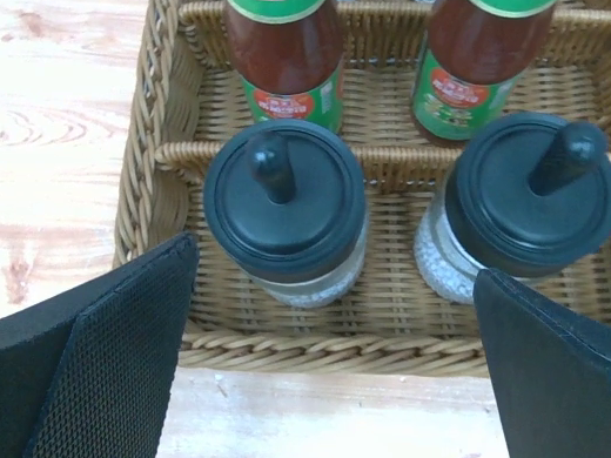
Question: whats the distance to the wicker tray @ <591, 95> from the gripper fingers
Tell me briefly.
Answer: 0.25m, roughly.

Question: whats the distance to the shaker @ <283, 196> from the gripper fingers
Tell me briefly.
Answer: 0.04m, roughly.

